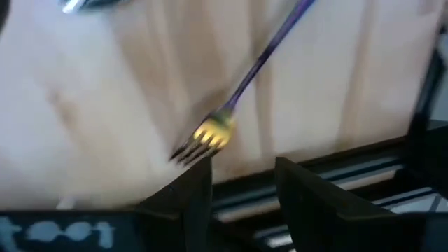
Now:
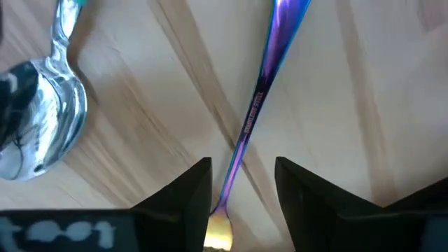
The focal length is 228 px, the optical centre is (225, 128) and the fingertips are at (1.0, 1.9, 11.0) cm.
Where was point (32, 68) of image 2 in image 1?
out of view
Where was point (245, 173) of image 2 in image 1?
[254, 89]
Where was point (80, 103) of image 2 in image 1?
out of view
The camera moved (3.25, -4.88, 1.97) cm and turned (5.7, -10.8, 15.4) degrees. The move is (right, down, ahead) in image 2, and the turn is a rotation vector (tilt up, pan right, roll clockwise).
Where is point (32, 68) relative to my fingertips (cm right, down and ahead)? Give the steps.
Match in image 1: out of view, so can't triangulate
Depth ≈ 9.9 cm
Right of the camera = (x − centre x) × depth ÷ focal length = (32 − 225) × 9.9 ÷ 228 = -8.4 cm
Down from the camera = (y − centre y) × depth ÷ focal length = (68 − 128) × 9.9 ÷ 228 = -2.6 cm
From the fingertips = (right, down, depth) − fingertips = (-8.4, -2.6, 9.9) − (1.0, 1.9, 11.0) = (-9.4, -4.5, -1.1) cm
Between the fingers? no
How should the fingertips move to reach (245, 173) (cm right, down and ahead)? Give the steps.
Match in image 1: (254, 89)
Lens distortion: small
Without the rotation = (254, 89) rotated by (-5.7, 10.8, -15.4) degrees = (289, 99)
Disparity in y = 99 − 173 = -74 px
Pixels from centre = 99 − 128 = -29 px
Depth = (focal length × move down − pixels from centre × move ahead) ÷ disparity = (228 × (-4.88) − (-29) × 1.97) ÷ (-74) = (-1112.64 − (-57.13)) ÷ (-74) = -1055.51 ÷ (-74) = 14.3 cm
Right of the camera = (x − centre x) × depth ÷ focal length = (245 − 225) × 14.3 ÷ 228 = 1.3 cm
Down from the camera = (y − centre y) × depth ÷ focal length = (173 − 128) × 14.3 ÷ 228 = 2.8 cm
From the fingertips = (right, down, depth) − fingertips = (1.3, 2.8, 14.3) − (1.0, 1.9, 11.0) = (0.3, 0.9, 3.3) cm
Between the fingers? no
